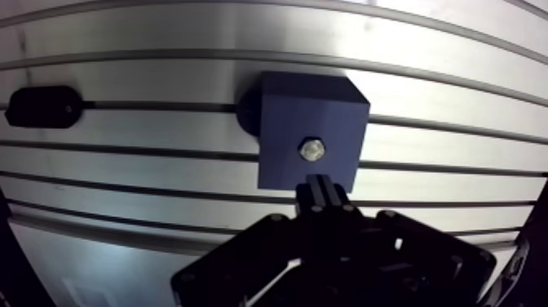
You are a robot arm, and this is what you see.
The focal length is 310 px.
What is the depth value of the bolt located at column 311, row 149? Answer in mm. Around 218 millimetres.
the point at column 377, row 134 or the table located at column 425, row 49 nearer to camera The closer one is the table located at column 425, row 49.
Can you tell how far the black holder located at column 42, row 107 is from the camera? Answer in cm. Somewhere near 26.7 centimetres.
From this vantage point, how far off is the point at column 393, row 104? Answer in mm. Approximately 274 millimetres.
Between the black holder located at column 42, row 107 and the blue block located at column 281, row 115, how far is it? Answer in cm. I'd say 25.2 centimetres.
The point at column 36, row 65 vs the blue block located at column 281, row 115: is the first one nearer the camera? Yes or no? no
